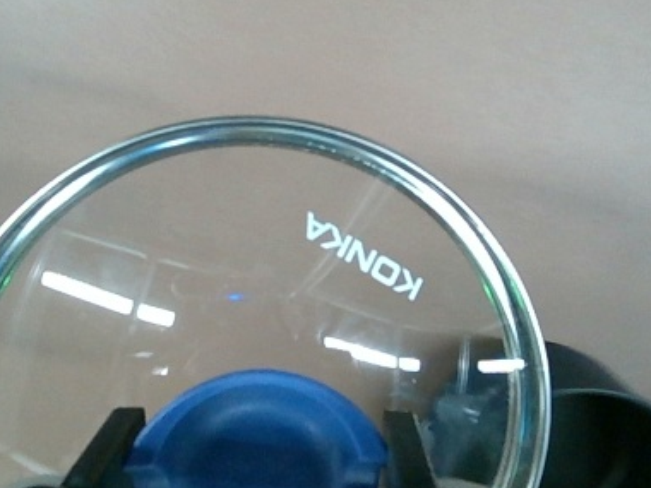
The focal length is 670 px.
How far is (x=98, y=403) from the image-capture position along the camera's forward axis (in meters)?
0.41

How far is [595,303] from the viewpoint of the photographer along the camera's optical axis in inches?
18.55

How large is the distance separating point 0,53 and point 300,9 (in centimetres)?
19.3

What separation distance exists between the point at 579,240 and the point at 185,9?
30.4 cm

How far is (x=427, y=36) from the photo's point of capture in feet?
1.38

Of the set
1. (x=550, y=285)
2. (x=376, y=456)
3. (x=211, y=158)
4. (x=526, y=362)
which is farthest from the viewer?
(x=550, y=285)

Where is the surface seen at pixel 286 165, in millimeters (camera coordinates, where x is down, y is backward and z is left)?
(-47, -397, 23)

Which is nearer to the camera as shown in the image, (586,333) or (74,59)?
(74,59)

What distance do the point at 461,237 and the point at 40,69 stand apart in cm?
33.2

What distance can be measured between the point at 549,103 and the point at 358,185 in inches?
5.66

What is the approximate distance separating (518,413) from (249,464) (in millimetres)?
91

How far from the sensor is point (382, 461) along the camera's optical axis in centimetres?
14.0

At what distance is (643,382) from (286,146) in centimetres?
41.0

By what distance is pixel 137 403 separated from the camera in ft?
1.32

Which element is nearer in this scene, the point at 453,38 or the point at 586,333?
the point at 453,38

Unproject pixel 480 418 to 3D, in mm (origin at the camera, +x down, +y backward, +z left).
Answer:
(53, -206, -47)

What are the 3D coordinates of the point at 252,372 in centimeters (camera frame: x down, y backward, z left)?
(2.8, -14.4, 1.6)

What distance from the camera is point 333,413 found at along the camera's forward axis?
0.460 ft

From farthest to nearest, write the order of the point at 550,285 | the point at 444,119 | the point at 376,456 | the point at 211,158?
1. the point at 550,285
2. the point at 444,119
3. the point at 211,158
4. the point at 376,456

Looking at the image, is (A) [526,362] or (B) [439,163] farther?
(B) [439,163]

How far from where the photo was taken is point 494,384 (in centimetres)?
20.0

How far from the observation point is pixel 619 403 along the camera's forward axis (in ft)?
1.45

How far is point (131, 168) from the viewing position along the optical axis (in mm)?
174
